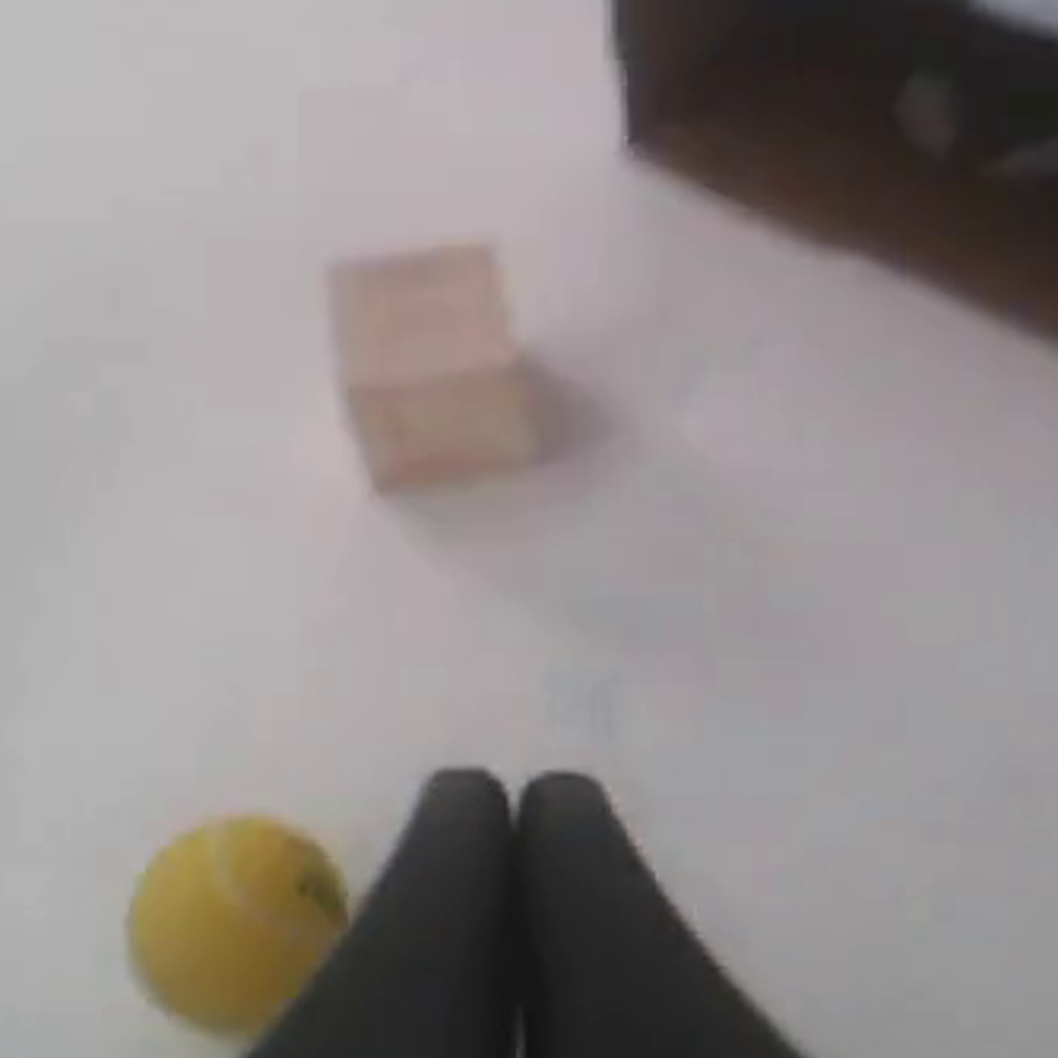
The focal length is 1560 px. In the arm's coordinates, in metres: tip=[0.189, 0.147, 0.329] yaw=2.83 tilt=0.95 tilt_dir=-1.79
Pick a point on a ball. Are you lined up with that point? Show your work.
Ball: pixel (229, 923)
Where the gripper would land, going straight down: below the image
Offset right in the image: about -0.103 m
Offset up in the image: about 0.096 m
Image right, in the arm's axes = (cos(yaw), sin(yaw)) = (cos(2.83), sin(2.83)) = (-0.952, 0.307)
Image up, in the arm's axes = (-sin(yaw), cos(yaw)) = (-0.307, -0.952)
Move = offset right * image right + offset up * image up = -0.103 * (-0.952, 0.307) + 0.096 * (-0.307, -0.952) = (0.069, -0.123) m
Goal = tip + move = (0.189, 0.147) + (0.069, -0.123) = (0.258, 0.024) m
Distance to move = sqrt(0.069^2 + (-0.123)^2) = 0.141 m
Lined up (within 0.02 m)? 0.141 >= 0.02, so no
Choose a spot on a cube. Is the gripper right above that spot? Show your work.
Cube: pixel (435, 365)
Where the gripper would land, going straight down: below the image
Offset right in the image: about -0.052 m
Offset up in the image: about 0.275 m
Image right, in the arm's axes = (cos(yaw), sin(yaw)) = (cos(2.83), sin(2.83)) = (-0.952, 0.307)
Image up, in the arm's axes = (-sin(yaw), cos(yaw)) = (-0.307, -0.952)
Move = offset right * image right + offset up * image up = -0.052 * (-0.952, 0.307) + 0.275 * (-0.307, -0.952) = (-0.035, -0.278) m
Goal = tip + move = (0.189, 0.147) + (-0.035, -0.278) = (0.154, -0.131) m
Distance to move = sqrt((-0.035)^2 + (-0.278)^2) = 0.280 m
Lined up (within 0.02 m)? 0.280 >= 0.02, so no
